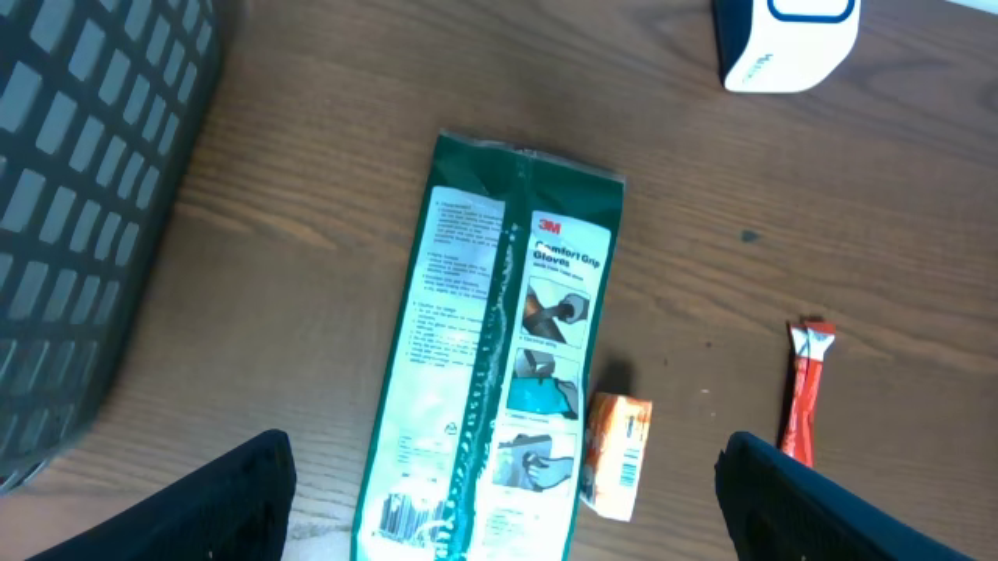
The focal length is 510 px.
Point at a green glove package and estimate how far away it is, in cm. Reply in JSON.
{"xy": [470, 488], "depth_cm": 31.1}
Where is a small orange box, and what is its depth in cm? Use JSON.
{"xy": [618, 426], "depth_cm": 32.1}
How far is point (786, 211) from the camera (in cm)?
41.9
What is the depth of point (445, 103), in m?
0.40
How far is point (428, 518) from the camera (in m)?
0.31
